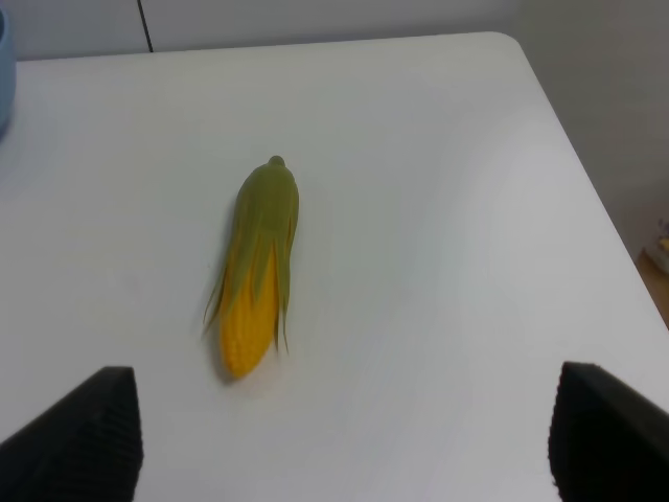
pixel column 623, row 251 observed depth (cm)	49
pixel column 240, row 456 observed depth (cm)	39
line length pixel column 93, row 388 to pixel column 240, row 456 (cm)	30
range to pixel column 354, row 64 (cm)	65
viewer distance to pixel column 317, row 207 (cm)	52
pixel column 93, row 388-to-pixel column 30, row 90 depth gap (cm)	52
